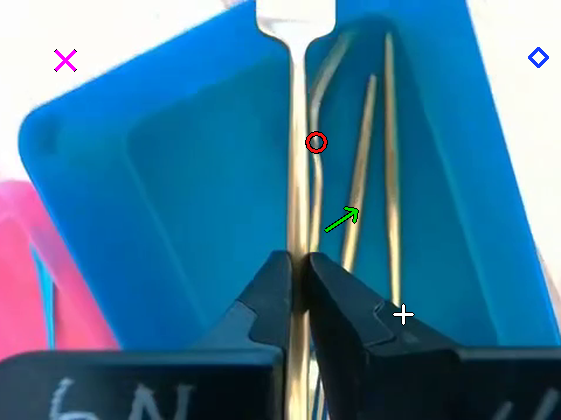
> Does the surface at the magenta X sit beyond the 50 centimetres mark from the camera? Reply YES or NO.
NO.
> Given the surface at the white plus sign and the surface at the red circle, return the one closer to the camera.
surface at the white plus sign
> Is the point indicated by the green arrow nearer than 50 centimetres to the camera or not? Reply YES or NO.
YES.
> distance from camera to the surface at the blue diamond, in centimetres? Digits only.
18
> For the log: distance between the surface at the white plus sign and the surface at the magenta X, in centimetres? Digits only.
24
